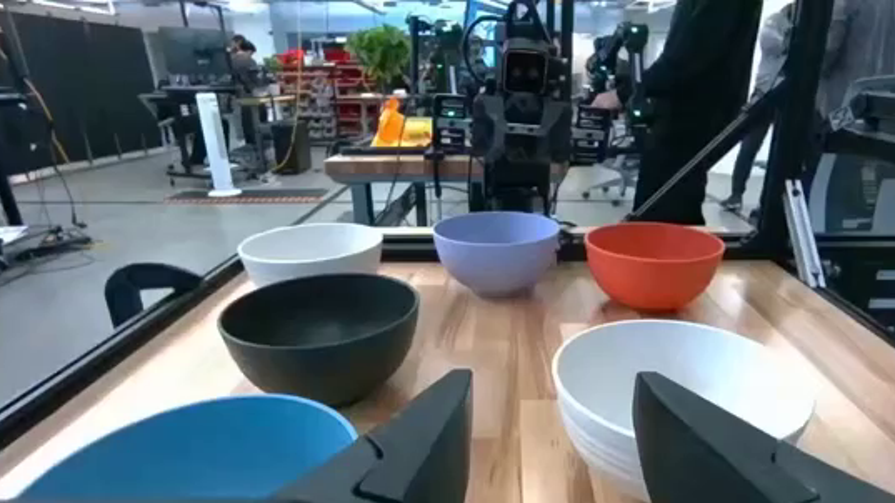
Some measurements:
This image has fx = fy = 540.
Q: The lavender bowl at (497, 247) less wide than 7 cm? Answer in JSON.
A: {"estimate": false}
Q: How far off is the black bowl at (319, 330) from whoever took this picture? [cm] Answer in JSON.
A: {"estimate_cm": 46.8}
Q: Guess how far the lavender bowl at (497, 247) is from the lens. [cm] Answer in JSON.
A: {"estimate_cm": 55.9}
